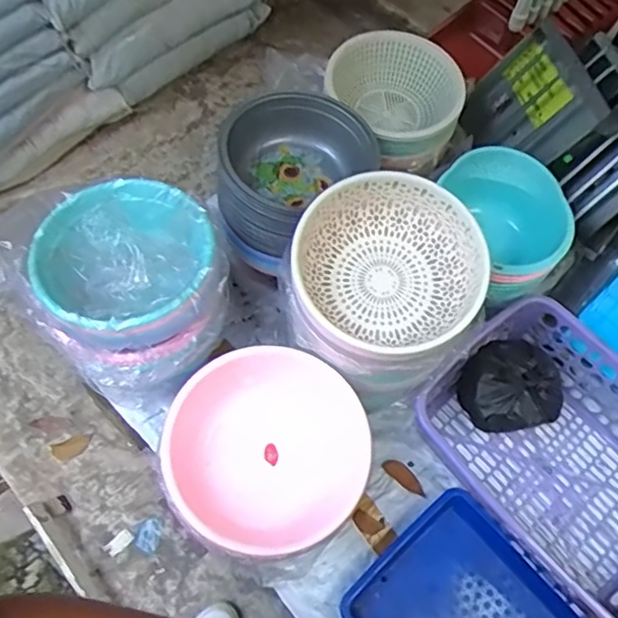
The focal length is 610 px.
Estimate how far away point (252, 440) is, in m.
0.78
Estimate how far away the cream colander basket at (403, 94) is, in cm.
107.4
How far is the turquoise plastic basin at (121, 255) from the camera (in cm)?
83.1
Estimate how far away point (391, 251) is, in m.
0.77
